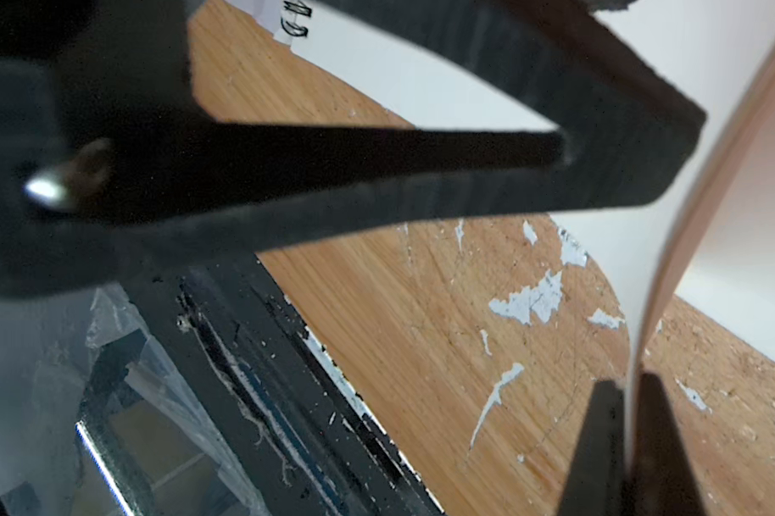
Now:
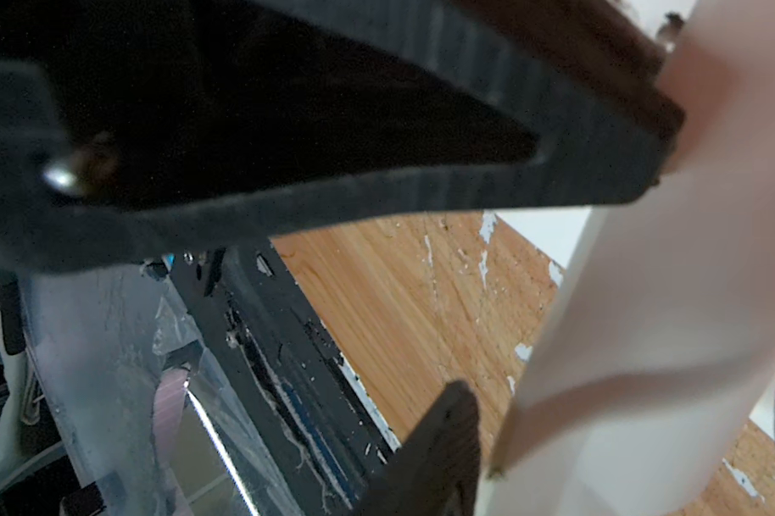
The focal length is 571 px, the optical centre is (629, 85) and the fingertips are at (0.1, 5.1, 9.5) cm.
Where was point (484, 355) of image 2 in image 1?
[458, 313]
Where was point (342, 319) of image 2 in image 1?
[310, 292]
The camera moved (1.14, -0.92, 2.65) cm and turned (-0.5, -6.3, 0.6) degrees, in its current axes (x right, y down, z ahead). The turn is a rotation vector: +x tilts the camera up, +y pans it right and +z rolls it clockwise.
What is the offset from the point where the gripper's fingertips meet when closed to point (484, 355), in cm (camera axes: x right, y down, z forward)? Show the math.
Same point in image 1: (458, 313)
Lens distortion: small
With the camera's turn undone = (458, 313) rotated by (0.5, 6.3, -0.6) degrees = (527, 303)
Shift in y = 303 - 355 = -52 px
Pixels from centre = 303 - 85 = 218 px
Depth = (focal length * move down - pixels from centre * move ahead) / shift = (571 * (-0.92) - 218 * 2.65) / (-52) = (-525.32 - 577.7) / (-52) = -1103.02 / (-52) = 21.2 cm
Right of the camera ≈ -5.4 cm
Down from the camera ≈ 9.4 cm
From the fingertips = (right, down, depth) - fingertips = (-5.4, 9.4, 21.2) - (0.1, 5.1, 9.5) = (-5.5, 4.3, 11.7) cm
Between the fingers? no
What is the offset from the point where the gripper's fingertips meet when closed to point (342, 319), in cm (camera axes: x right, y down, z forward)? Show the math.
Same point in image 1: (310, 292)
Lens distortion: small
With the camera's turn undone = (310, 292) rotated by (0.5, 6.3, -0.6) degrees = (391, 279)
Shift in x = 391 - 342 = 49 px
Pixels from centre = 391 - 629 = -238 px
Depth = (focal length * move right - pixels from centre * move ahead) / shift = (571 * 1.14 - (-238) * 2.65) / 49 = (650.94 - (-630.7)) / 49 = 1281.64 / 49 = 26.2 cm
Right of the camera ≈ -13.2 cm
Down from the camera ≈ 10.0 cm
From the fingertips = (right, down, depth) - fingertips = (-13.2, 10.0, 26.2) - (0.1, 5.1, 9.5) = (-13.3, 4.9, 16.7) cm
Between the fingers? no
